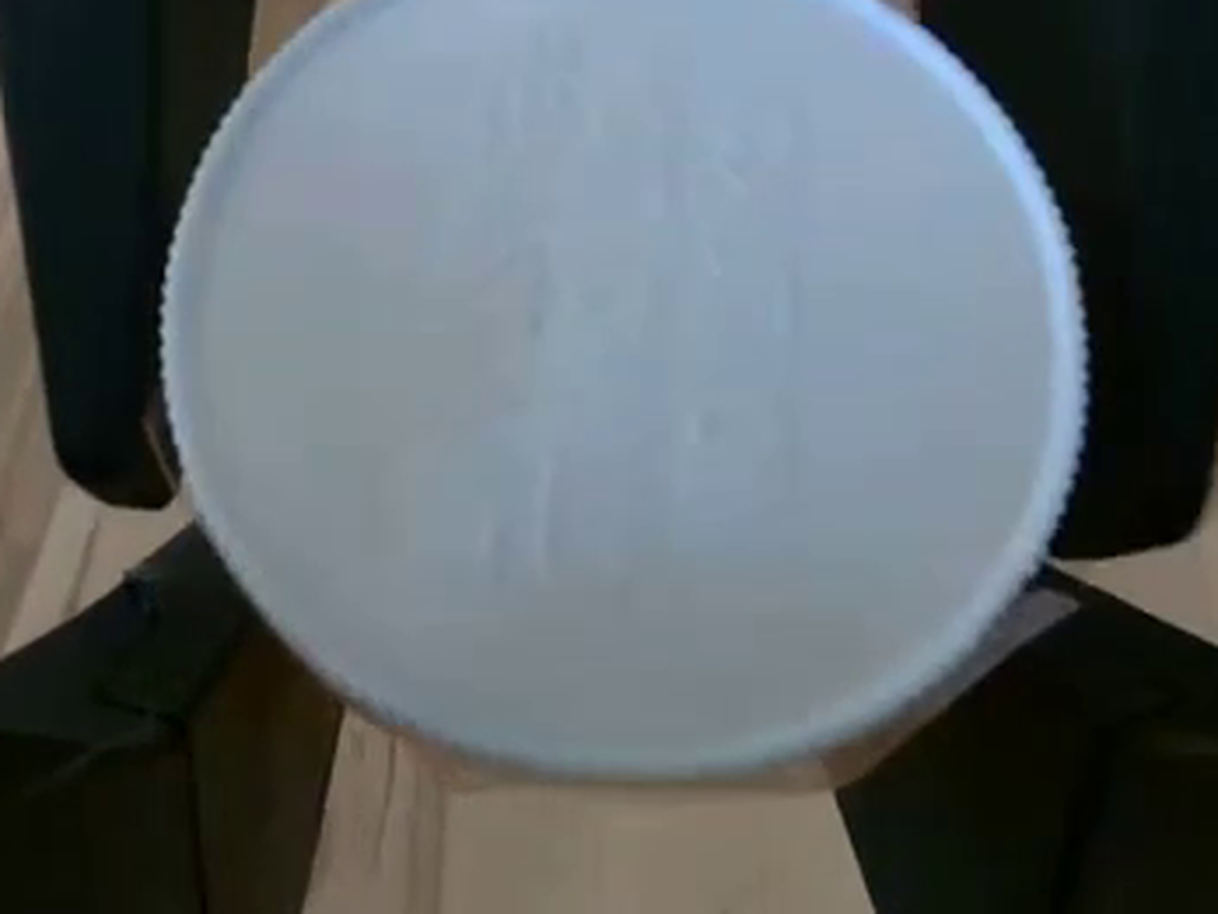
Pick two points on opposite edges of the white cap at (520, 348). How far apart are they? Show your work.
Physical size ≈ 4.7 cm
Opposite edges: (166, 348), (1083, 348)
Size in pixels = 1083 − 166 = 917 px
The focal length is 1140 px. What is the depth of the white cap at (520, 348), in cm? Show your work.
Distance from the camera = focal length × physical size / size in pixels = 1140 × 4.7 / 917 = 5.8 cm
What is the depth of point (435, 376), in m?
0.059
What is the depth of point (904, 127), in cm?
6.1
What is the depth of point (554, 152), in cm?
6.3
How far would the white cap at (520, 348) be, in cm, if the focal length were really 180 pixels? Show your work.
Distance from the camera = focal length × physical size / size in pixels = 180 × 4.7 / 917 = 0.9 cm
